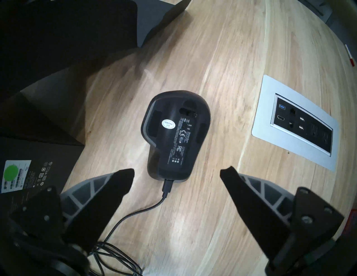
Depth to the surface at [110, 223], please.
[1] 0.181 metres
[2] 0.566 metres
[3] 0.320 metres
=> 1
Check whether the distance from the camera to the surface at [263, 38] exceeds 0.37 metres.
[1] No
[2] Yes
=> 1
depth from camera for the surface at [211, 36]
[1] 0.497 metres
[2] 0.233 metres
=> 2
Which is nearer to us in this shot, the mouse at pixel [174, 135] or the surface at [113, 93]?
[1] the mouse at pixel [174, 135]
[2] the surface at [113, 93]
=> 1
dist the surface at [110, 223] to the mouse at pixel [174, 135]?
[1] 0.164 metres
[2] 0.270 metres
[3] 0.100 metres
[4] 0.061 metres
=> 1
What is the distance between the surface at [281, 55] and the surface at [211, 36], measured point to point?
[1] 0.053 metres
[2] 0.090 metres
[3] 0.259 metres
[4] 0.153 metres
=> 4
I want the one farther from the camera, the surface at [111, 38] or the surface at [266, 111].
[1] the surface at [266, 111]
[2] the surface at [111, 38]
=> 1
